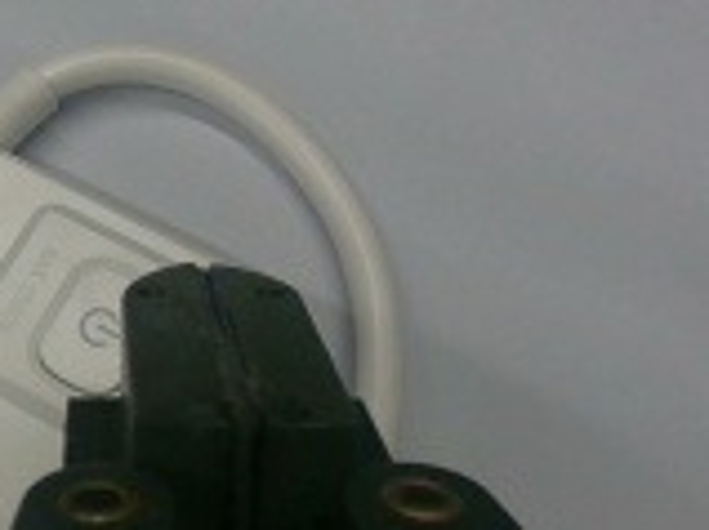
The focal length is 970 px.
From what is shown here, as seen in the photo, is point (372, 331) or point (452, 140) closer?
point (372, 331)

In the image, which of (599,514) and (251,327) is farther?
(599,514)

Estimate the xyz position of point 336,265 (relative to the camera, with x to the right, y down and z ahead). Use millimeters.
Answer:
(-4, 0, 173)

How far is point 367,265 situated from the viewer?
0.167 meters

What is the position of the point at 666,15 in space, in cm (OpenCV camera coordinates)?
(5.7, -4.7, 20.3)

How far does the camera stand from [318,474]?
0.252 feet

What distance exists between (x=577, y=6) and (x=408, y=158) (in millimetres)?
47

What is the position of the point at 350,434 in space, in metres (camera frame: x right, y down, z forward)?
(-0.001, 0.013, 0.077)

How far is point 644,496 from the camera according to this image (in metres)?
0.167

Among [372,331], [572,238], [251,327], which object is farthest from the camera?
[572,238]

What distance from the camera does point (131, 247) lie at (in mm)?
139

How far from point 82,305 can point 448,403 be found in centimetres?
6.5

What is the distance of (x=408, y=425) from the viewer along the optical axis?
0.165 meters

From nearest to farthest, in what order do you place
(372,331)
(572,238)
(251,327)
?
(251,327), (372,331), (572,238)

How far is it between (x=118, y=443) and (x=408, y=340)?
91 mm

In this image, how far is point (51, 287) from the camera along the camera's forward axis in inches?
5.27

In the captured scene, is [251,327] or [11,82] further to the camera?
[11,82]

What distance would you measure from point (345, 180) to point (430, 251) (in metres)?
0.019

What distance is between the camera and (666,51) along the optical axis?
0.658 ft

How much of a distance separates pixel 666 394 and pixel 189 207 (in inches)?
3.35

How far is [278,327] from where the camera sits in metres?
0.092

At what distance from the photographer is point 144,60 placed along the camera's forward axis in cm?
17.2
